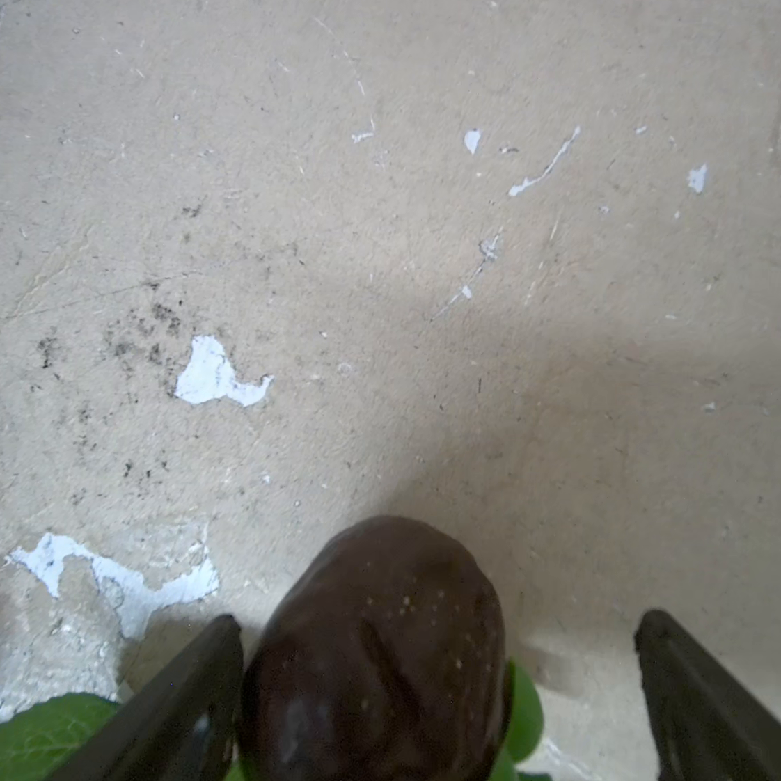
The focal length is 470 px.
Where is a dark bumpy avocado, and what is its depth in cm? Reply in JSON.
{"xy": [374, 695], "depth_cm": 8.3}
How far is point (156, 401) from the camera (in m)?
0.152
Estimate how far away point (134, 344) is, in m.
0.155
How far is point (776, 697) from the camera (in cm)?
12.7
